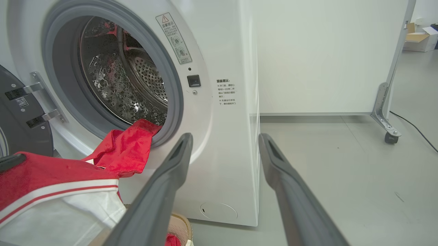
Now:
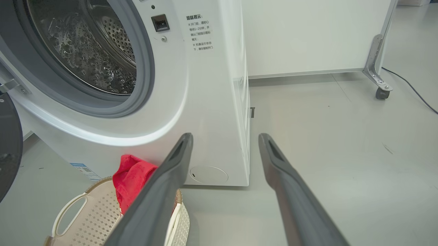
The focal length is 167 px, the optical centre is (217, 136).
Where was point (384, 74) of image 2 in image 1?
[392, 118]
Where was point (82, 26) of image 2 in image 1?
[117, 64]
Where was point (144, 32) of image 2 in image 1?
[178, 84]
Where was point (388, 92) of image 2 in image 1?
[396, 137]
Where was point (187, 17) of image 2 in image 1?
[217, 81]
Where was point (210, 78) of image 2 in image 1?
[231, 127]
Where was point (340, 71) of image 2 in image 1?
[348, 113]
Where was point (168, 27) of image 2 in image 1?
[200, 84]
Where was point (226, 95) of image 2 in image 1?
[243, 141]
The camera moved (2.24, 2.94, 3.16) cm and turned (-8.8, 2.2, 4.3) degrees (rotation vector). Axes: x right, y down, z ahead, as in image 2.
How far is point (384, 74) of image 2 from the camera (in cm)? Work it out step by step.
In image 1: (392, 118)
Lens distortion: too large to triangulate
Depth by eye ≈ 87.2 cm
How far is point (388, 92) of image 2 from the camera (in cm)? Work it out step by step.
In image 1: (396, 137)
Lens distortion: too large to triangulate
Depth by eye ≈ 69.2 cm
